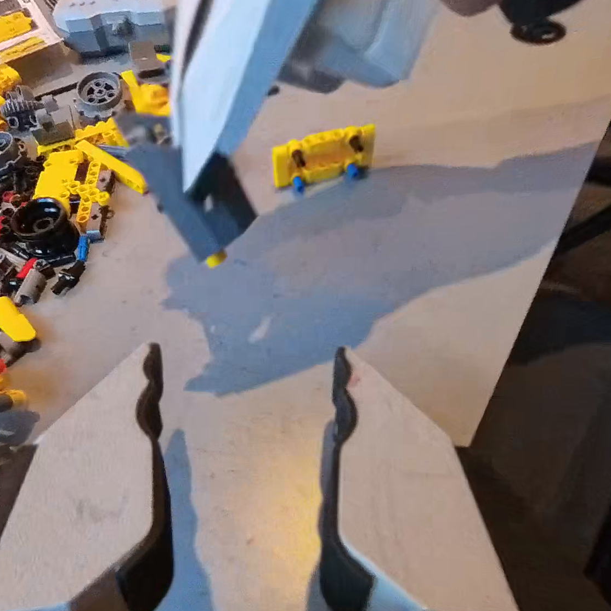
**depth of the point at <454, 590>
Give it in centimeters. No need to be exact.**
6 centimeters.

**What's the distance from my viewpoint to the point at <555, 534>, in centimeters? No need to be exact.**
Roughly 23 centimeters.

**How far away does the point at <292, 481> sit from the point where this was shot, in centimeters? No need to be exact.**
Estimated at 17 centimeters.

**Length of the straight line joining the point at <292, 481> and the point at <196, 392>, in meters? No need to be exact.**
Looks like 0.06 meters.

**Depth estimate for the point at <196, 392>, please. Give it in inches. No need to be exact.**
Estimated at 8 inches.

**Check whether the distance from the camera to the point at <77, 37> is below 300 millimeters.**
No.

